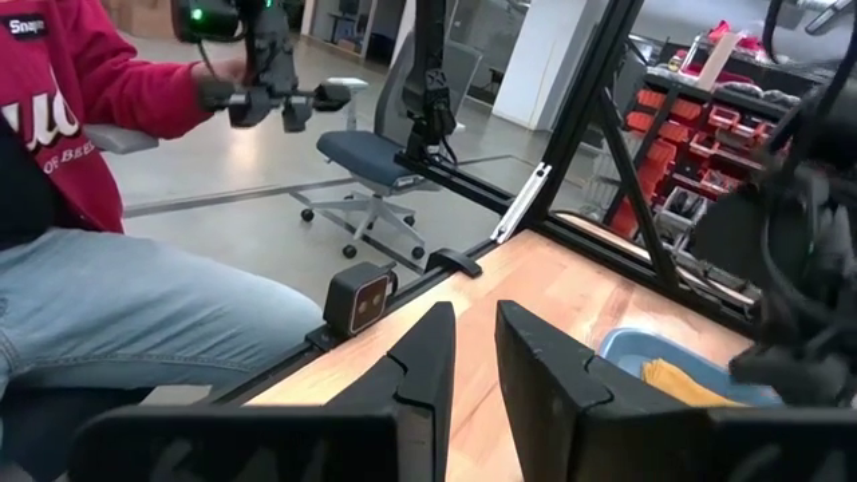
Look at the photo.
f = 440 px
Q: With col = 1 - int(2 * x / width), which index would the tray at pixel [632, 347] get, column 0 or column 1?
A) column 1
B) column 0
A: B
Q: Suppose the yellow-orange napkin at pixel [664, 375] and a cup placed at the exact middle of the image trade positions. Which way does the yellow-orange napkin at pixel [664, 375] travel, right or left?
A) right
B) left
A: B
